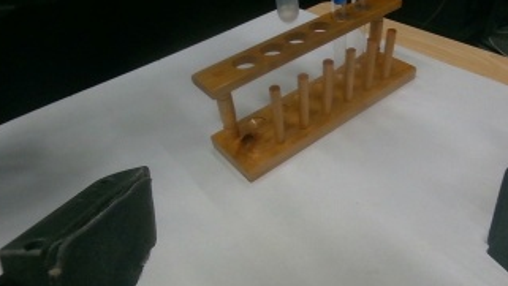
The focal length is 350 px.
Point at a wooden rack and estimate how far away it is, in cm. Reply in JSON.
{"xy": [260, 139], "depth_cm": 33.0}
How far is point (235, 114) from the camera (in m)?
0.314
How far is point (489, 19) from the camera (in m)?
1.453
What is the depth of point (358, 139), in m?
0.341
